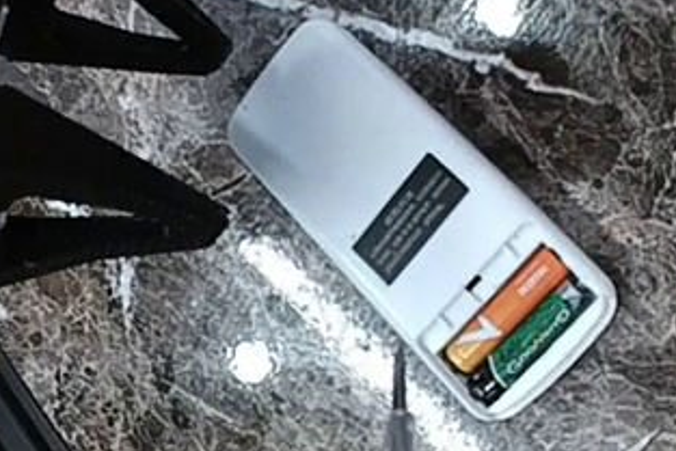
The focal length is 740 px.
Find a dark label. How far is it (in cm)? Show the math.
Position in the image: (430, 195)
Edges: (370, 266), (448, 171)
Span in the image = sqrt((448 - 370)^2 + (266 - 171)^2) = 123 px
Real span ≈ 3.6 cm
Distance from the camera = focal length * real span / span in the image = 740 * 3.6 / 123 = 21.7 cm
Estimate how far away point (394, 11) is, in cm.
23.0
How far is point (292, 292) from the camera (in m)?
0.249
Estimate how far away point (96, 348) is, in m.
0.290
